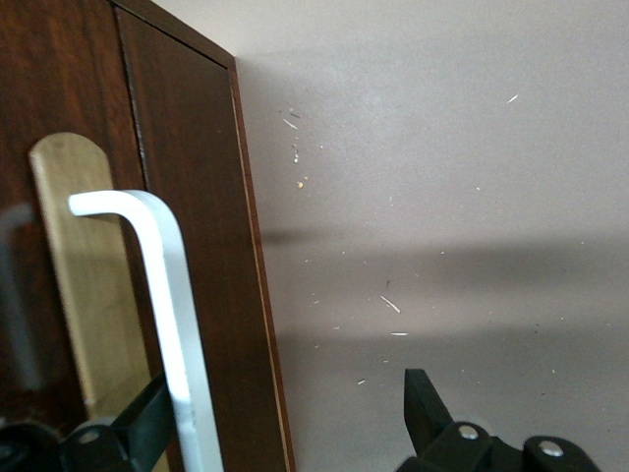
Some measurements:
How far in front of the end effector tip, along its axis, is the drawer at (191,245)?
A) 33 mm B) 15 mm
A)
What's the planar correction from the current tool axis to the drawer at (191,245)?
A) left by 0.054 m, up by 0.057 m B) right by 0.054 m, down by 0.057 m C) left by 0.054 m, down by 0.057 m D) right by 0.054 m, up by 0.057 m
A)
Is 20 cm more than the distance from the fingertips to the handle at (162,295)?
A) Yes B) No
A)
